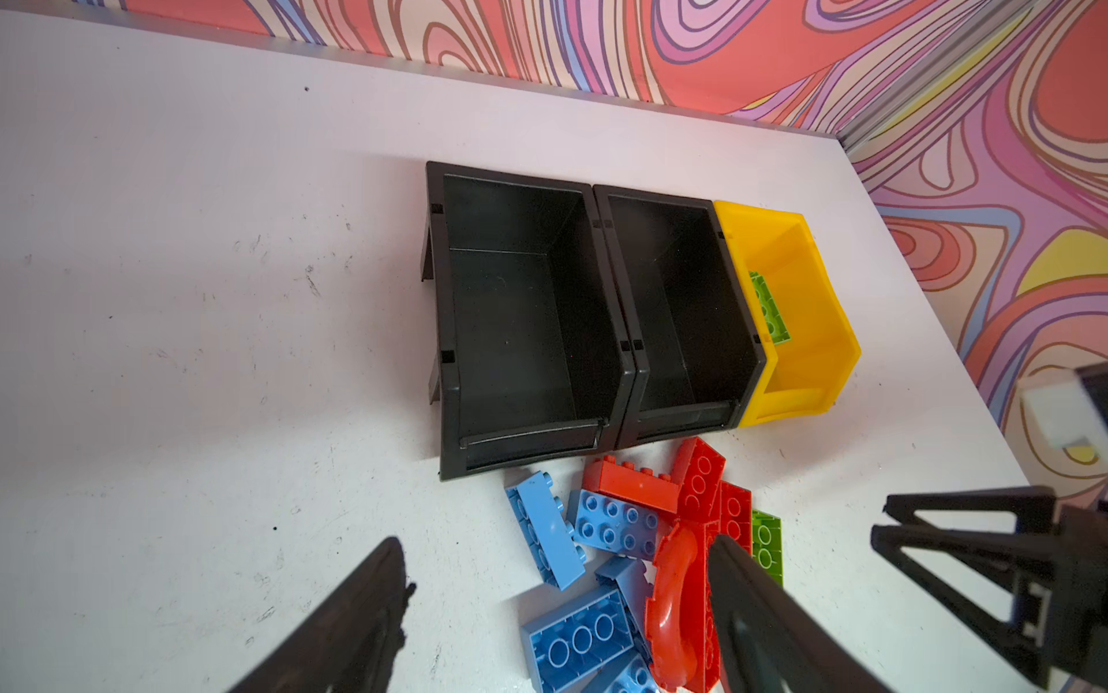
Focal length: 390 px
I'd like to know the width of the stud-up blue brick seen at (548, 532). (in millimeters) ~30 mm
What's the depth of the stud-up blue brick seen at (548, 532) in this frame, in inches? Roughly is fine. ~10 in
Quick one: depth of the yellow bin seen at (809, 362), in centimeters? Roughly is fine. ~39 cm
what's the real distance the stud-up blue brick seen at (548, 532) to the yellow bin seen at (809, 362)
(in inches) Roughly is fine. ~12 in
